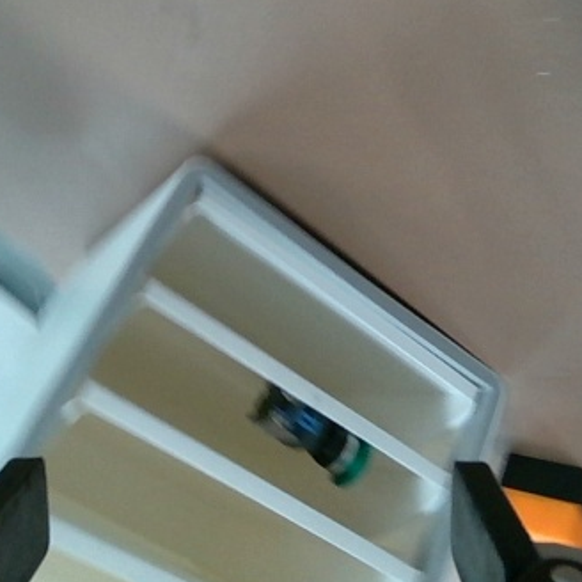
Give the along-axis distance from the fingertip plane to the white strip at x=103, y=403. Measure in inches. Answer: 7.8 inches
Does reaching the white strip at x=103, y=403 mean moving the hand left or right? Answer: left
